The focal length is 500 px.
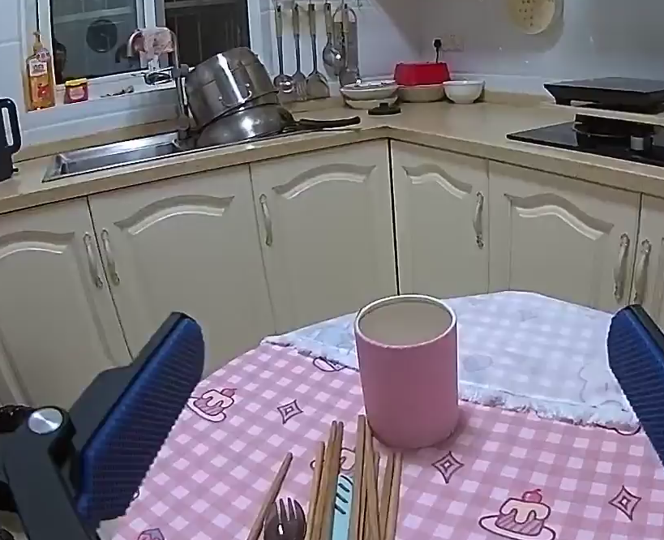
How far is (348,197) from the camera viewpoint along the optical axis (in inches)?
56.42

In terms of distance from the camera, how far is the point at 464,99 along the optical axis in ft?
5.718

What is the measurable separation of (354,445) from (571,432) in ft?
0.611

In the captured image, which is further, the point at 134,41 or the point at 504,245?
the point at 134,41

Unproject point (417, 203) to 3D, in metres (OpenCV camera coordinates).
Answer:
(0.242, -0.188, 1.393)

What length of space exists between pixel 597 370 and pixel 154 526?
42.4 centimetres

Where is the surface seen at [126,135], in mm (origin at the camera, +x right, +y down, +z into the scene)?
(-724, -429, 1586)

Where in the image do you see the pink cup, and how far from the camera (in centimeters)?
(406, 370), 37.1 centimeters

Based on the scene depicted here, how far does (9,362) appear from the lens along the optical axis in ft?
3.675

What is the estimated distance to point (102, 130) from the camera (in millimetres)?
1577

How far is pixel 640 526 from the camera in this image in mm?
276

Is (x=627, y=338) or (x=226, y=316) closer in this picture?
(x=627, y=338)

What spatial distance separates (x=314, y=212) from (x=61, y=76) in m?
1.051

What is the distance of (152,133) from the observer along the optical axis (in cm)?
161.3

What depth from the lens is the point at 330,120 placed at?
1.554 metres

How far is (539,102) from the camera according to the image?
1542mm

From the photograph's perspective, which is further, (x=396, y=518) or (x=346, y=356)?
(x=346, y=356)

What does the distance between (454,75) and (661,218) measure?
4.429 feet
